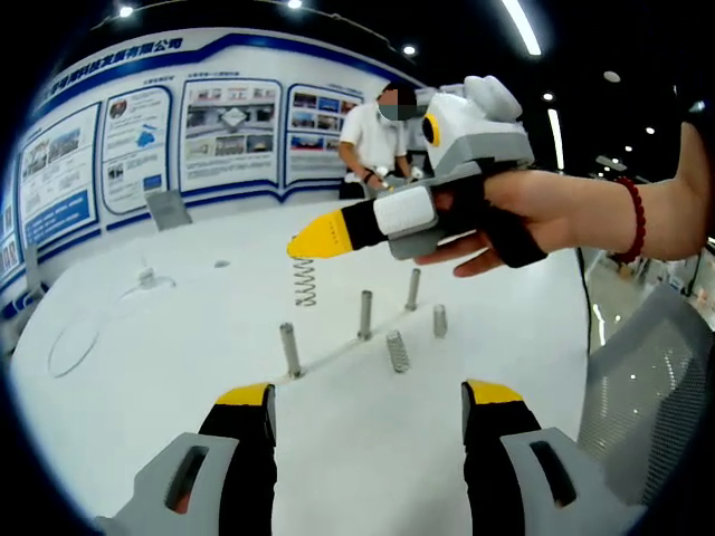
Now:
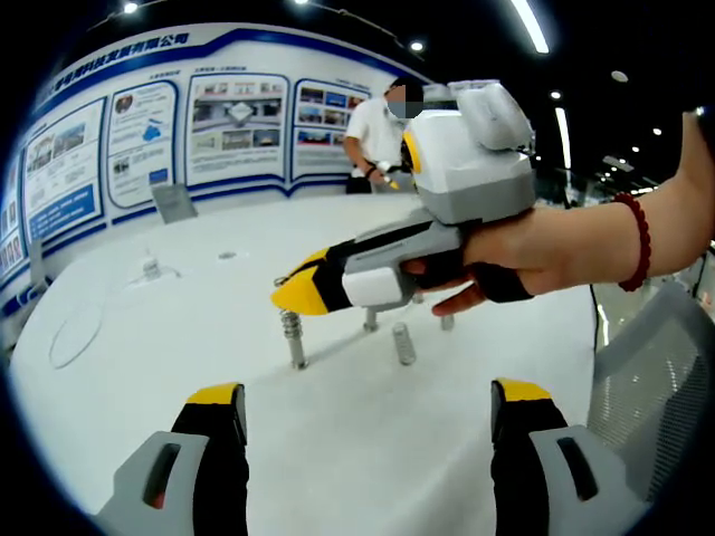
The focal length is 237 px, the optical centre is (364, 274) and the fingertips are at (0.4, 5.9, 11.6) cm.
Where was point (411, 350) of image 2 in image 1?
[405, 358]
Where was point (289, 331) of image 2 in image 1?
[285, 339]
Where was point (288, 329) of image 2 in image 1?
[284, 338]
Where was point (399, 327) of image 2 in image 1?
[393, 335]
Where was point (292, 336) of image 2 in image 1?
[287, 345]
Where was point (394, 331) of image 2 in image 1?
[388, 338]
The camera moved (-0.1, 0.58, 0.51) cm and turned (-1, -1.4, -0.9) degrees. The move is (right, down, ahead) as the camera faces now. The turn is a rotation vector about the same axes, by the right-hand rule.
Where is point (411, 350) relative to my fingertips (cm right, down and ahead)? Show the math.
In image 1: (405, 358)
Lens distortion: small
Corrected for the turn = (405, 358) rotated by (1, 1.4, 0.9) degrees = (409, 354)
Disparity in y = 354 - 350 = 4 px, too small to triangulate
Estimated depth ≈ 22.3 cm
Right of the camera ≈ 4.7 cm
Down from the camera ≈ 7.6 cm
Offset = (right, down, depth) - fingertips = (4.7, 7.6, 22.3) - (0.4, 5.9, 11.6) = (4.3, 1.7, 10.7) cm
If I closed now, would that point be between the fingertips? no
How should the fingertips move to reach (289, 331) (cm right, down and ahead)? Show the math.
In image 1: (285, 339)
Lens distortion: small
Corrected for the turn = (285, 339) rotated by (1, 1.4, 0.9) degrees = (291, 333)
Disparity in x = 291 - 289 = 2 px, too small to triangulate
Estimated depth ≈ 18.0 cm
Right of the camera ≈ -6.0 cm
Down from the camera ≈ 4.6 cm
Offset = (right, down, depth) - fingertips = (-6.0, 4.6, 18.0) - (0.4, 5.9, 11.6) = (-6.4, -1.3, 6.4) cm
If I closed now, would that point be between the fingertips? no
